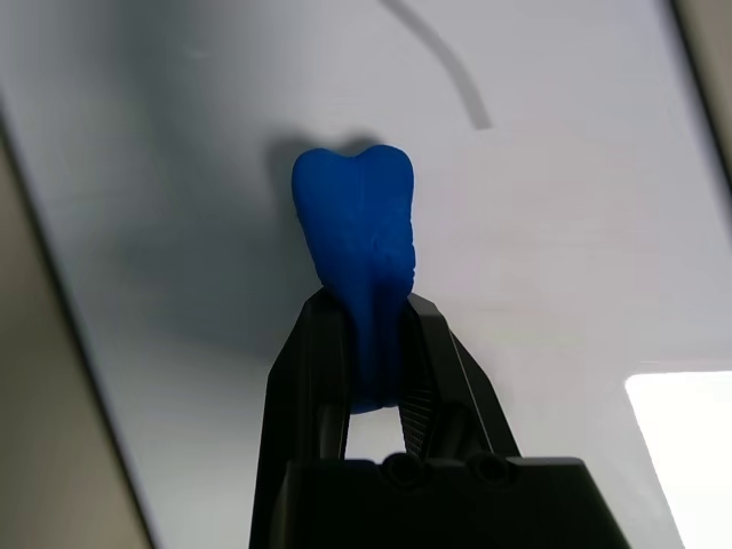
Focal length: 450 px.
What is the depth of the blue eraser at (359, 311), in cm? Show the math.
True span: about 6.7 cm
Opposite edges: (351, 157), (365, 411)
Span in the image = sqrt((365 - 351)^2 + (411 - 157)^2) = 254 px
Distance from the camera = focal length * true span / span in the image = 450 * 6.7 / 254 = 11.9 cm
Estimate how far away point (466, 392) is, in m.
0.09
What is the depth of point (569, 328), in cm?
16.5
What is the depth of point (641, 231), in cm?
15.9
